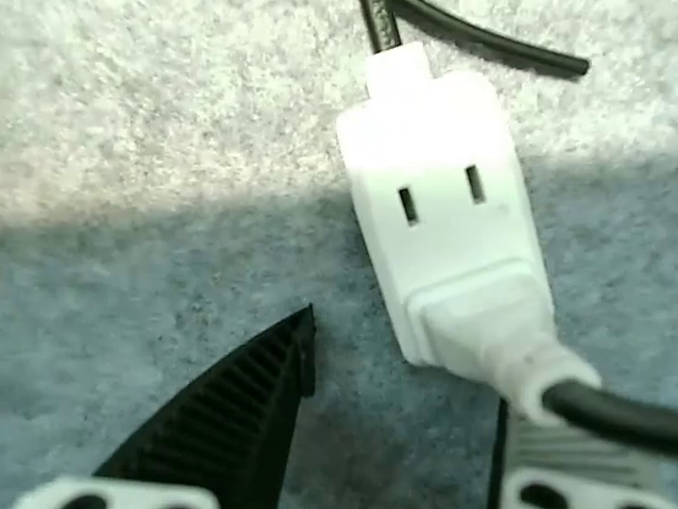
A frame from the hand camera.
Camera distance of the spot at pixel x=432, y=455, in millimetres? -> 134 millimetres
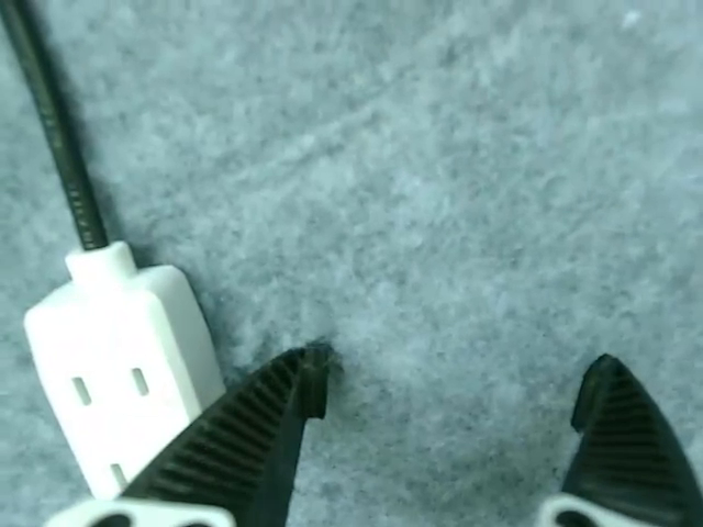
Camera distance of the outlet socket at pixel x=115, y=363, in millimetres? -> 103 millimetres
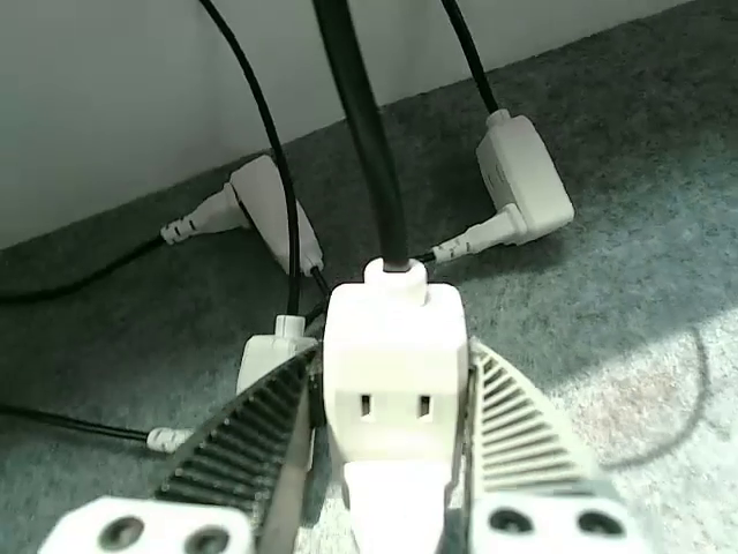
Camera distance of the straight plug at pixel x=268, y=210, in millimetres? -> 223 millimetres
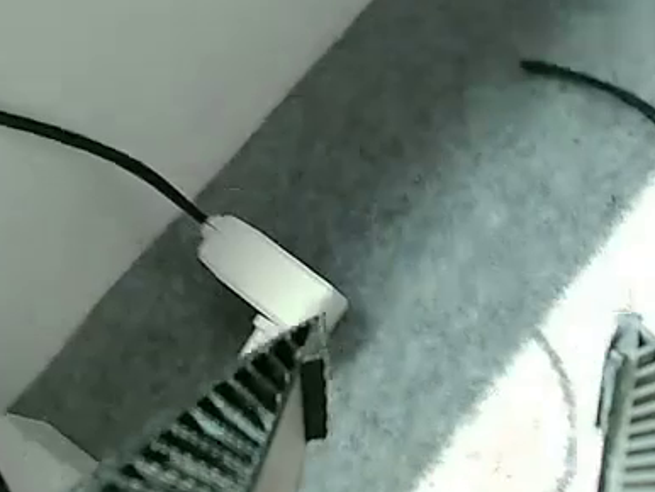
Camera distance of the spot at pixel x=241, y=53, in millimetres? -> 321 millimetres
